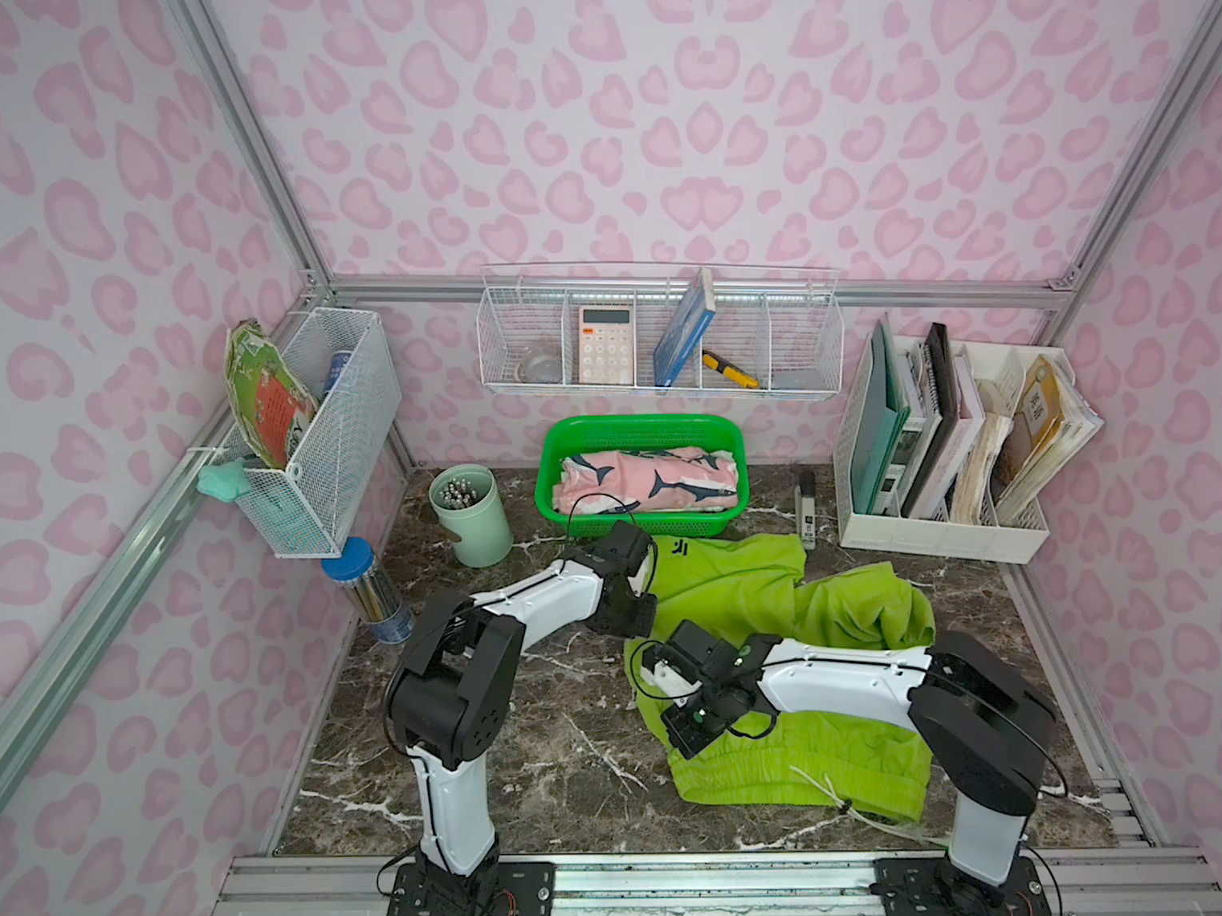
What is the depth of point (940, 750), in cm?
48.2
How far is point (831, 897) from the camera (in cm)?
75.8
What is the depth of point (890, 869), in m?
0.762
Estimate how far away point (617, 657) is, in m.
0.962
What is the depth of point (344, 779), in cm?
84.7
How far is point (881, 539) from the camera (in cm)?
108.6
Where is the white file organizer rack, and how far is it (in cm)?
(942, 445), 90.6 cm
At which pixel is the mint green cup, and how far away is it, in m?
(465, 499), 0.945 m
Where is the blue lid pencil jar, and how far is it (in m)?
(368, 593), 0.879 m
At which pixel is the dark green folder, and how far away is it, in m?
(881, 423), 0.898 m
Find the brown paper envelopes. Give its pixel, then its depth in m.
(1057, 422), 0.924 m
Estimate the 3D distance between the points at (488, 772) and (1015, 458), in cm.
100.5
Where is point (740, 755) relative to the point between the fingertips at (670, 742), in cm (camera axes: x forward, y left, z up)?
-1.7, -9.8, -1.0
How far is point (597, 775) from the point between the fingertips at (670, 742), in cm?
11.2
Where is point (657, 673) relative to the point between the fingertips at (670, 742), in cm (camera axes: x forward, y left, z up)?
-3.9, 1.9, 11.0
